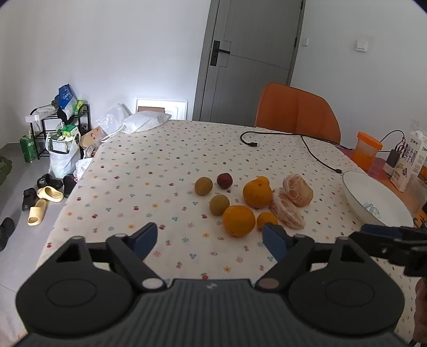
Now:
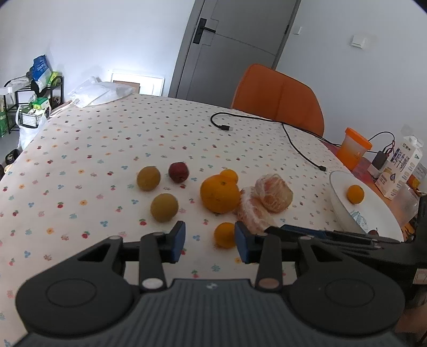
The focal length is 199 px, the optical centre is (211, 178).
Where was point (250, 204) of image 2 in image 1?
[278, 198]
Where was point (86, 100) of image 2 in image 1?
[132, 127]
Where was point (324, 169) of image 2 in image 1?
[340, 172]
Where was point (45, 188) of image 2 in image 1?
[119, 197]
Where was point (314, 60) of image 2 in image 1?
[325, 70]
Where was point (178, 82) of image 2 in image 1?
[201, 104]
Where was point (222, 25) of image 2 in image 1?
[235, 45]
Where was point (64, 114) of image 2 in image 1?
[115, 139]
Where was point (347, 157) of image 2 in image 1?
[361, 159]
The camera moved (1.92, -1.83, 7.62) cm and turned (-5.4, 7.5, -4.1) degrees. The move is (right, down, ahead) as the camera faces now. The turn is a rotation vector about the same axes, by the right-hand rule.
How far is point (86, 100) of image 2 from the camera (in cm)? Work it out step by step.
Match in image 1: (132, 127)
Lens distortion: too large to triangulate
Estimated depth ≈ 31.1 cm
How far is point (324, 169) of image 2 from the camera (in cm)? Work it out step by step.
Match in image 1: (340, 172)
Lens distortion: too large to triangulate
Estimated depth ≈ 40.5 cm
